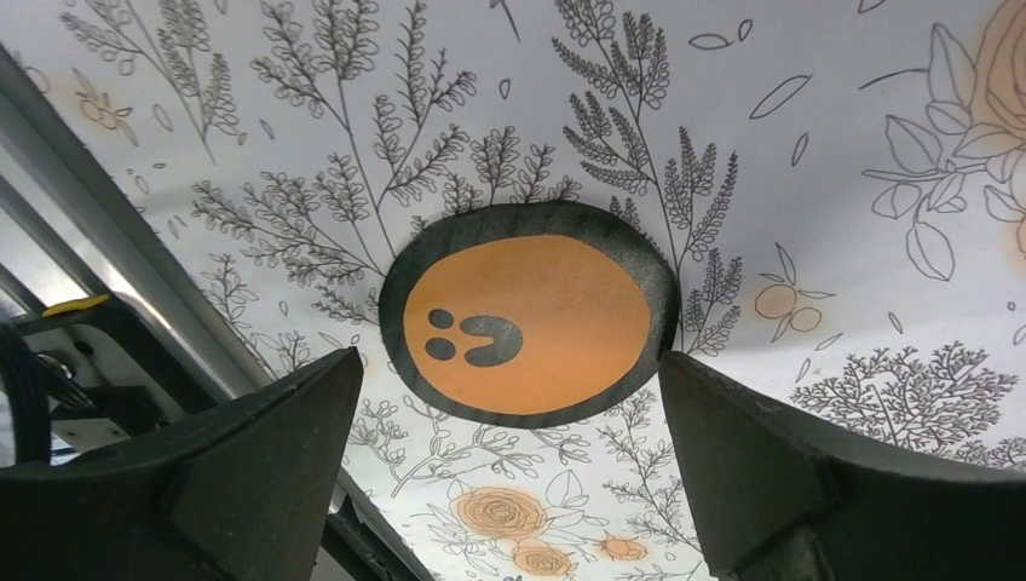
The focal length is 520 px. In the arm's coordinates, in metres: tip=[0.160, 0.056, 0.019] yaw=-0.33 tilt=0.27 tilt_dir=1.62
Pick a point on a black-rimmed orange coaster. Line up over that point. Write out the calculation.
Black-rimmed orange coaster: pixel (529, 305)
Going straight down, the gripper lands at: (511, 341)
Error right in the picture ≈ 0.006 m
Error up in the picture ≈ 0.015 m
Picture right, in the arm's axes = (cos(yaw), sin(yaw)) = (cos(-0.33), sin(-0.33)) = (0.946, -0.324)
Picture up, in the arm's axes = (-sin(yaw), cos(yaw)) = (0.324, 0.946)
Move = error right × picture right + error up × picture up = 0.006 × (0.946, -0.324) + 0.015 × (0.324, 0.946) = (0.011, 0.012) m
Goal = tip + move = (0.160, 0.056) + (0.011, 0.012) = (0.171, 0.068) m
Distance to move = √(0.011² + 0.012²) = 0.016 m
Lined up before the move (within 0.02 m)? 0.016 < 0.02, so yes
